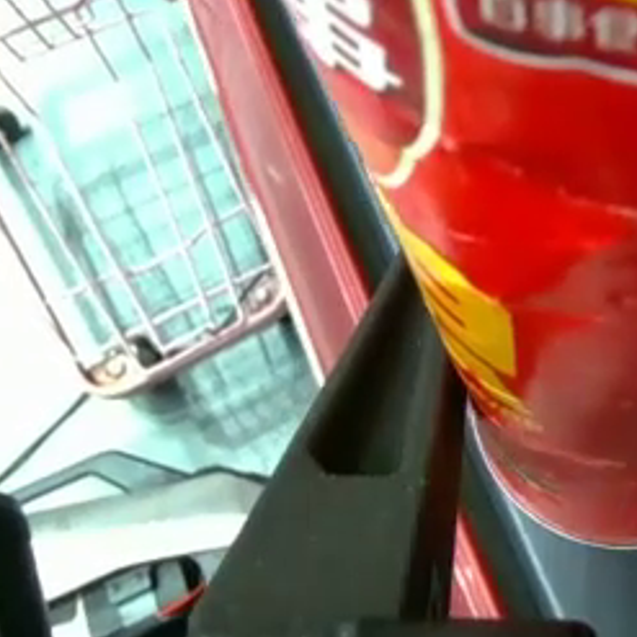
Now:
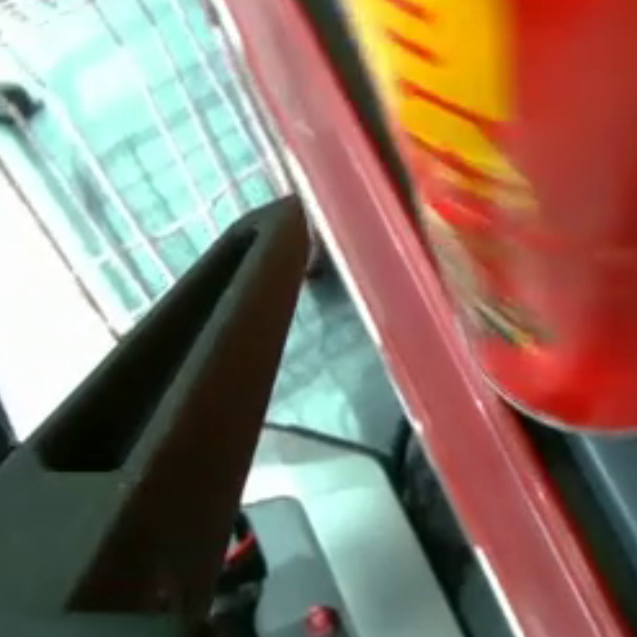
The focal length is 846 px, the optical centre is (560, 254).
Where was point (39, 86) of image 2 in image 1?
[29, 113]
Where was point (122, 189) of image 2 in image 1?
[102, 220]
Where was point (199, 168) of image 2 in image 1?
[181, 206]
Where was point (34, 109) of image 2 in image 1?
[21, 135]
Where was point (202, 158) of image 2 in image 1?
[185, 196]
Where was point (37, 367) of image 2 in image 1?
out of view
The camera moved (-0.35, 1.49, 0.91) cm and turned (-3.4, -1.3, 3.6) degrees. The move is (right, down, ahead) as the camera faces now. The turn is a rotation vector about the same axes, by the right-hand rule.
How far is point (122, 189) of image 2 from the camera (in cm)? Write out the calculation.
Same point in image 1: (102, 220)
Lens distortion: small
Corrected for the turn = (102, 220) rotated by (3.4, 1.3, -3.6) degrees = (122, 198)
Shift in y = 198 − 189 = 9 px, too small to triangulate
Depth ≈ 114.3 cm
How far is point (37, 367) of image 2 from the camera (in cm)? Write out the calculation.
Same point in image 1: out of view, so can't triangulate
Depth ≈ 112.3 cm
